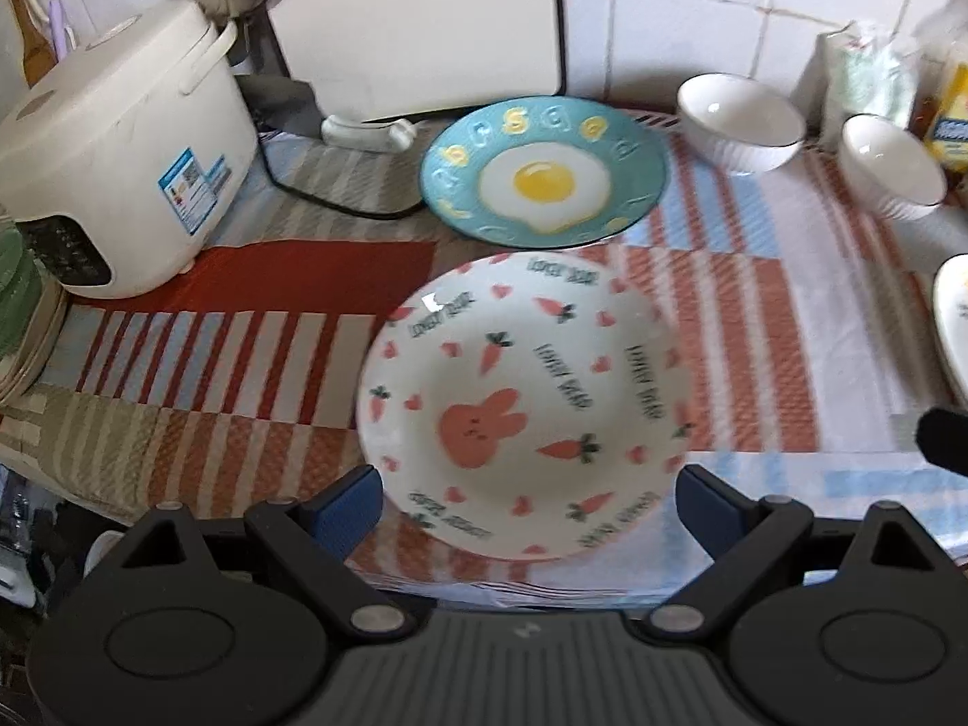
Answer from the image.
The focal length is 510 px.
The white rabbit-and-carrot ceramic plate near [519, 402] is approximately 19.4 cm in width.
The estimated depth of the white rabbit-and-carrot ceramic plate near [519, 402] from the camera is 31.4 cm.
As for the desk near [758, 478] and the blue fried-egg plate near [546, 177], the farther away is the blue fried-egg plate.
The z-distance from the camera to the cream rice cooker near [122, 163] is 27.4 cm.
